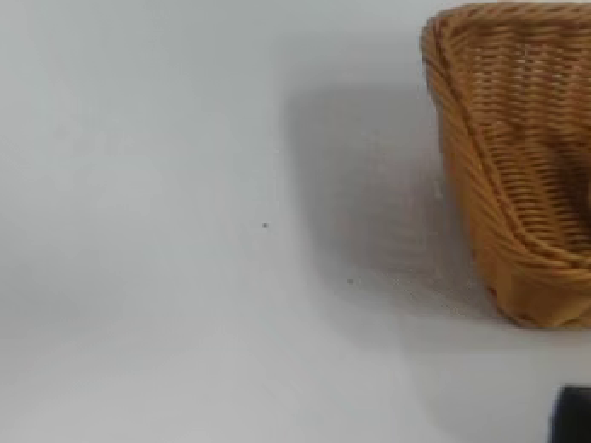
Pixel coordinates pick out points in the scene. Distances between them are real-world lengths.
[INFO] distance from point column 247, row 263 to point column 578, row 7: 24 cm
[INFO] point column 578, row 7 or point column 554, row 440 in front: Point column 554, row 440
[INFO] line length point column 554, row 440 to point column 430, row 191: 41 cm
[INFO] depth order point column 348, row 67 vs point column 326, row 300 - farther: Point column 348, row 67
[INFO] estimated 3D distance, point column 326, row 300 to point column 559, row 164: 17 cm
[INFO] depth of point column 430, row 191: 52 cm
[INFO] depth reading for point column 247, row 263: 47 cm
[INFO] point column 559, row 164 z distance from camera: 53 cm
